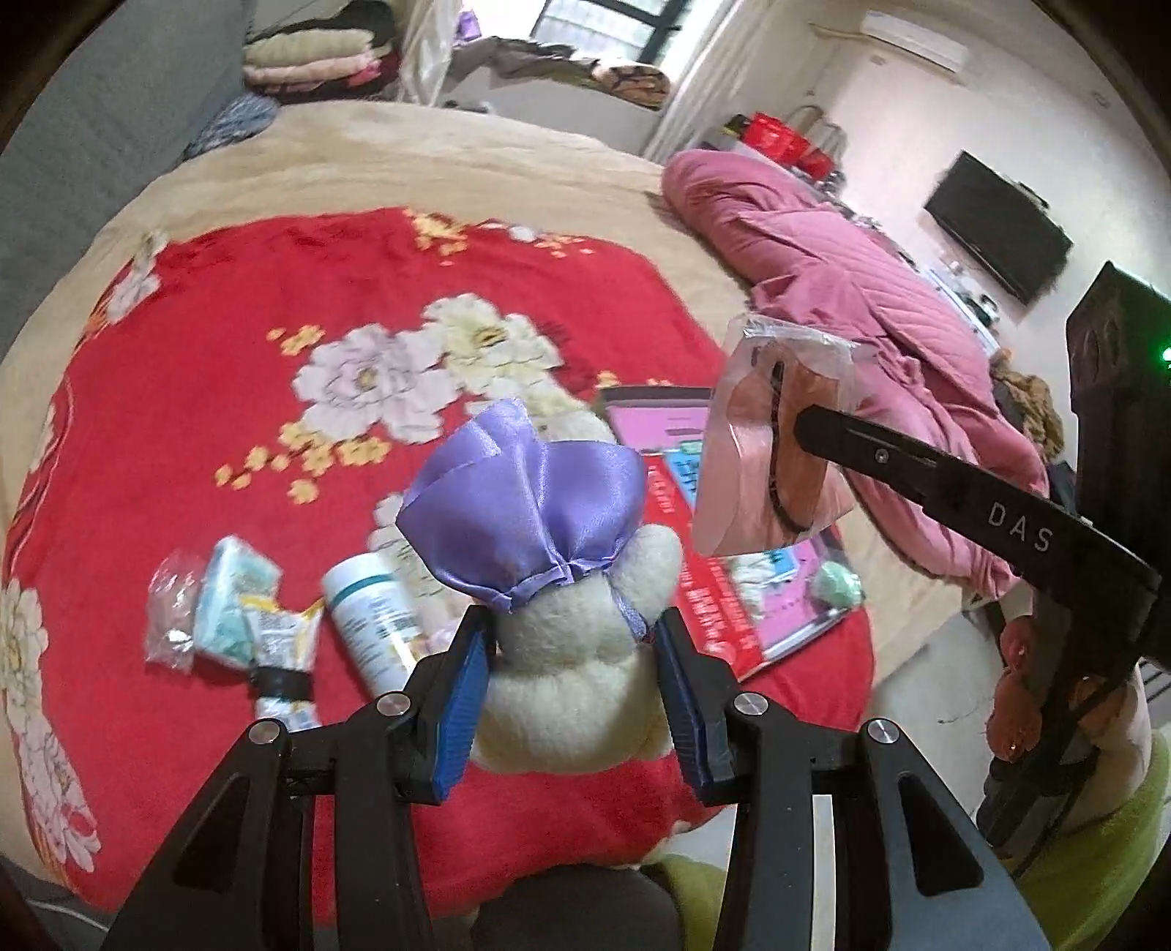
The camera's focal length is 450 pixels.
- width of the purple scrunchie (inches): 2.0
